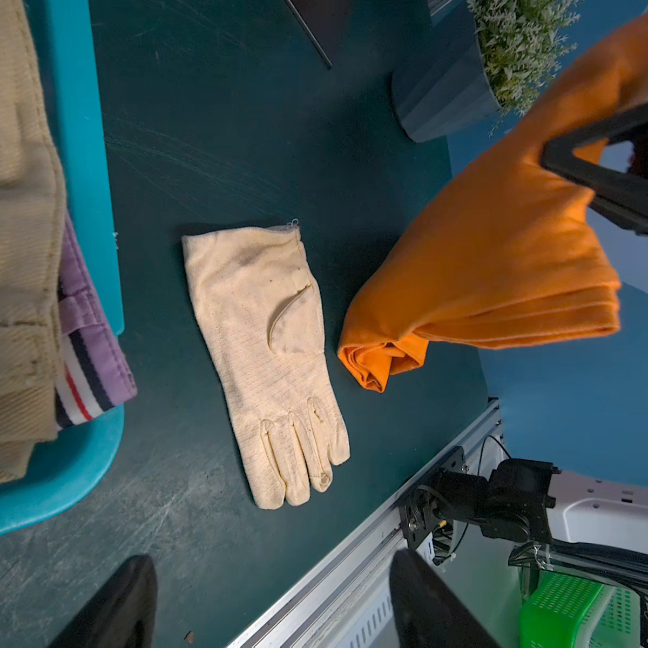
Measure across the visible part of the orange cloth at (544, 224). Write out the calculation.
Real size ≈ 13.4 cm
Opposite edges: (478, 157), (618, 301)
Size in pixels = sqrt((618 - 478)^2 + (301 - 157)^2) = 201 px
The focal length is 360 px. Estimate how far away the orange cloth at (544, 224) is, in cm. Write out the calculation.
Depth = focal length * real size / size in pixels = 360 * 13.4 / 201 = 24.0 cm
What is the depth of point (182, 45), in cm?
29.2
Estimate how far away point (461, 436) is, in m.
0.60
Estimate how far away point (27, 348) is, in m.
0.10
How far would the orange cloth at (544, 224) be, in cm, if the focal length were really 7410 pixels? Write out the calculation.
Depth = focal length * real size / size in pixels = 7410 * 13.4 / 201 = 494.0 cm
